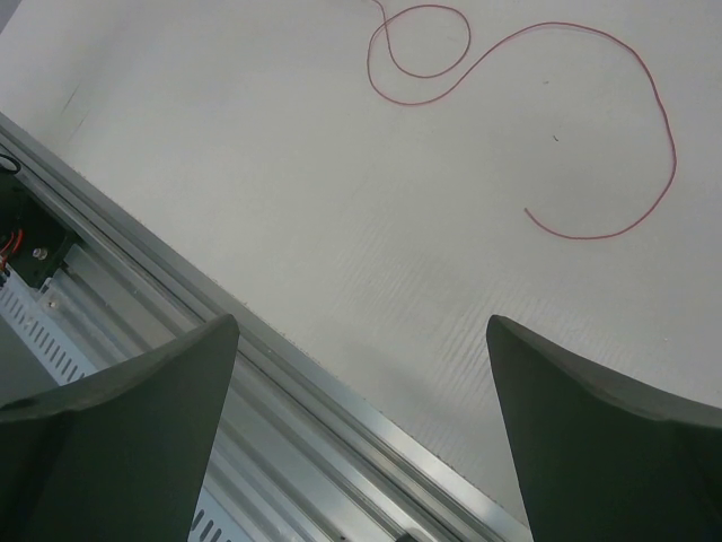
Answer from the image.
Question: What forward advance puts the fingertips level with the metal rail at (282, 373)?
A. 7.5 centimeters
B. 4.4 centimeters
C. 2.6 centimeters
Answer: A

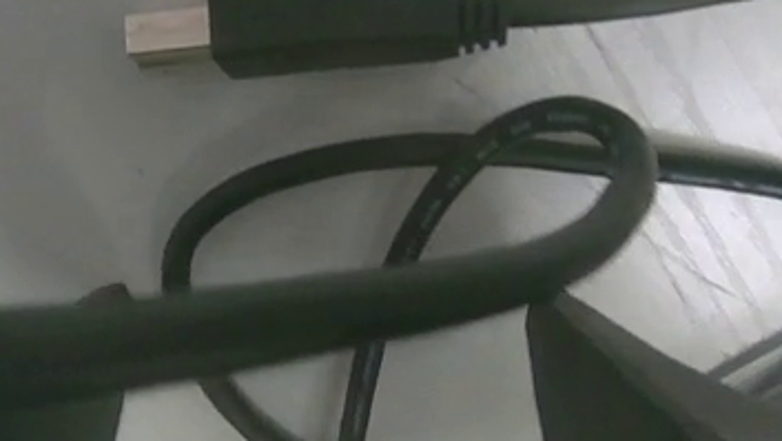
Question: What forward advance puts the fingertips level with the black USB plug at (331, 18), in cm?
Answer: 1.5 centimeters

